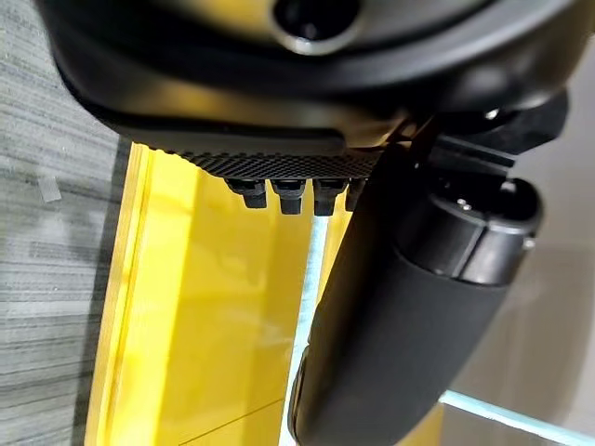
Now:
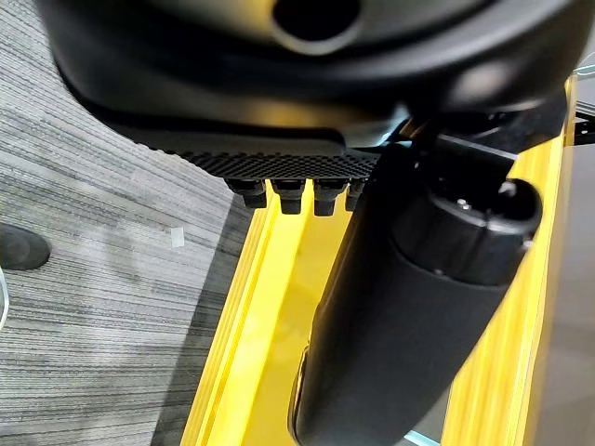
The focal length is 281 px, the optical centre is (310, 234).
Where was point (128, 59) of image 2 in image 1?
on the gripper
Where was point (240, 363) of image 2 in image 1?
[144, 320]
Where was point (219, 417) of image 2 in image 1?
[128, 377]
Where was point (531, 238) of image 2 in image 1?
on the gripper
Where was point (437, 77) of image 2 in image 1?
on the gripper
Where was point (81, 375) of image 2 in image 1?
out of view
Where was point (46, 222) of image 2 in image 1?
out of view
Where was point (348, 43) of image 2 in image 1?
on the gripper
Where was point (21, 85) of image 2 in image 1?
out of view
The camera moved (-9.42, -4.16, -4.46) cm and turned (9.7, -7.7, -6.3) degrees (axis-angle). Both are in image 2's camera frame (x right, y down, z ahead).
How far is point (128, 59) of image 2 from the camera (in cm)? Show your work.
In image 1: it moves with the camera, so can't triangulate
Depth by eye ≈ 4.6 cm
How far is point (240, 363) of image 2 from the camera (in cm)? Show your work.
In image 1: (144, 320)
Lens distortion: small
Corrected for the turn = (144, 320) rotated by (-9.7, 7.7, 6.3) degrees = (173, 350)
Disparity in x = 173 − 240 = -67 px
Pixels from centre = 173 − 310 = -137 px
Depth = (focal length × move right − pixels from centre × move ahead) / disparity = (281 × (-9.42) − (-137) × (-4.46)) / (-67) = (-2647.02 − 611.02) / (-67) = -3258.04 / (-67) = 48.6 cm
